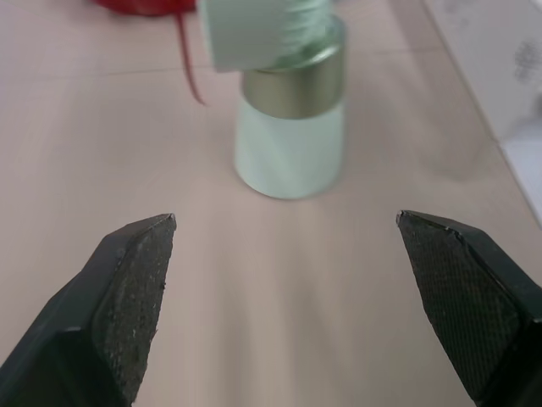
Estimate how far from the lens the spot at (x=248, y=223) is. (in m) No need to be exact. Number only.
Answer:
0.21
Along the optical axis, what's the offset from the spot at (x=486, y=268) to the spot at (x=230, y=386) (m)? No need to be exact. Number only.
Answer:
0.09
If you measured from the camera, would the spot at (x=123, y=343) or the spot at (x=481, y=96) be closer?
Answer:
spot at (x=123, y=343)
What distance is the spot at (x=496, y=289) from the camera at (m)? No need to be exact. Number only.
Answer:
0.06
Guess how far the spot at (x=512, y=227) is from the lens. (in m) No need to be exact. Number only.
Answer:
0.22
